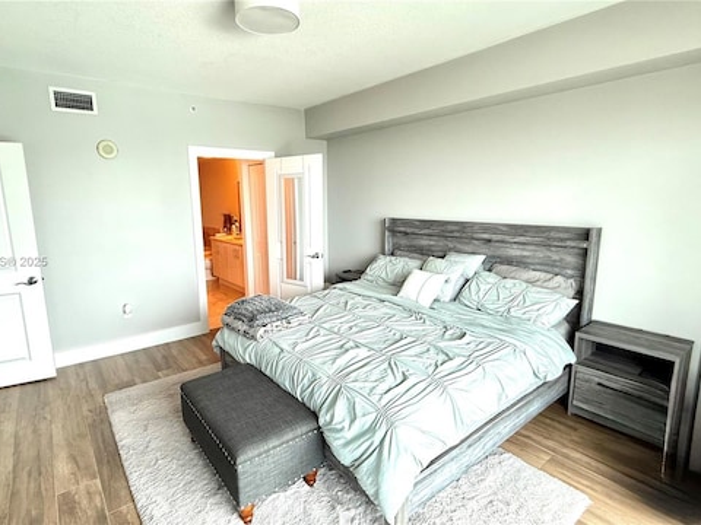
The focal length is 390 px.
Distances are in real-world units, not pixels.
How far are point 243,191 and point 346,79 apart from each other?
2307mm

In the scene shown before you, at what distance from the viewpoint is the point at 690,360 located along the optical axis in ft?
8.09

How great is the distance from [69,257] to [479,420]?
3.60m

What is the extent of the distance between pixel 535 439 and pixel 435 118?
2770 mm

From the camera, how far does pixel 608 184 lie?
2.77 metres

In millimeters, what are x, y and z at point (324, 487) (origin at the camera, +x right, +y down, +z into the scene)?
(-143, 1206, 2071)

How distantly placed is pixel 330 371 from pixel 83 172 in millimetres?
2997

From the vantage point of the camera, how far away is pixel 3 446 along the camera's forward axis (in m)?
2.32

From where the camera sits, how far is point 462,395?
195cm

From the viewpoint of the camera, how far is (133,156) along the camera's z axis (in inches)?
142

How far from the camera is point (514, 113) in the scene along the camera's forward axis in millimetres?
3184

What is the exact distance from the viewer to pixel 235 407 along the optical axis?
1.99 metres

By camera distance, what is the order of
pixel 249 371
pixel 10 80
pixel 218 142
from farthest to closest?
pixel 218 142 > pixel 10 80 > pixel 249 371

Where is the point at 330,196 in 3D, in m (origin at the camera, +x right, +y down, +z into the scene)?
(-0.27, -0.86, 5.02)

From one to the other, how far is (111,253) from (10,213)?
855 millimetres

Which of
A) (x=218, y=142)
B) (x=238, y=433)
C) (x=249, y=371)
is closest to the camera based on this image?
(x=238, y=433)

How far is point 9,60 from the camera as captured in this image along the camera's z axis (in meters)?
2.81

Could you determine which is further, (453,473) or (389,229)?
(389,229)

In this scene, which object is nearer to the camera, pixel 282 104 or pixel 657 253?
pixel 657 253

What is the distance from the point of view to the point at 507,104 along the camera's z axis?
3.22 metres

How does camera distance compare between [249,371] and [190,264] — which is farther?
[190,264]

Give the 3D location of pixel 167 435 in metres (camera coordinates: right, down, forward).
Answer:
(-1.20, 1.13, 2.47)

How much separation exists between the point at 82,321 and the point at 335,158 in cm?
330
